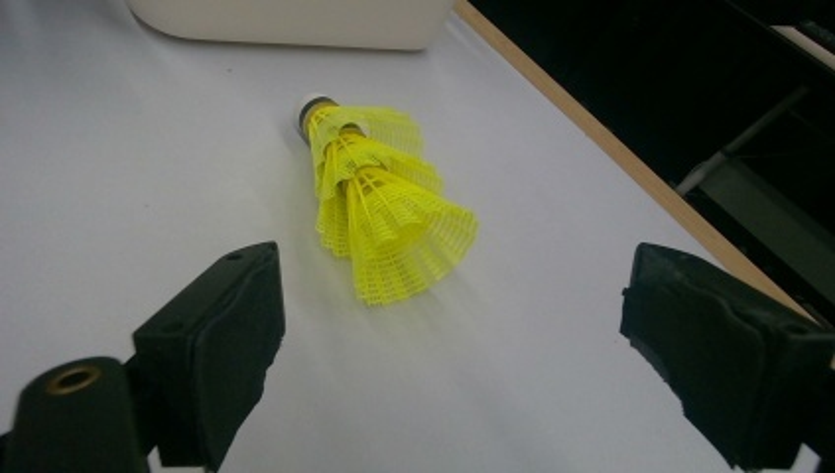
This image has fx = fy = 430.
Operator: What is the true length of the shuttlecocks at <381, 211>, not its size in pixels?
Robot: 12.5 cm
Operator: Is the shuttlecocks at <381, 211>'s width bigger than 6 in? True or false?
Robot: false
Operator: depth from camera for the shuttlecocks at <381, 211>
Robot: 18.5 cm
